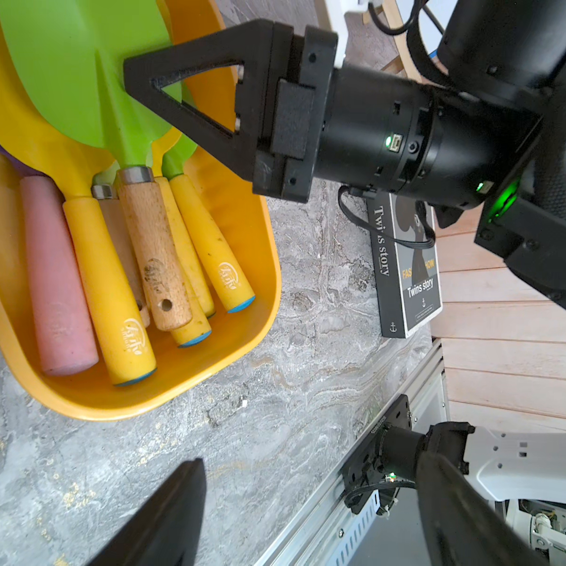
What is the longest measurement of the pink handle at (67, 346)?
Answer: I'd guess 99 mm.
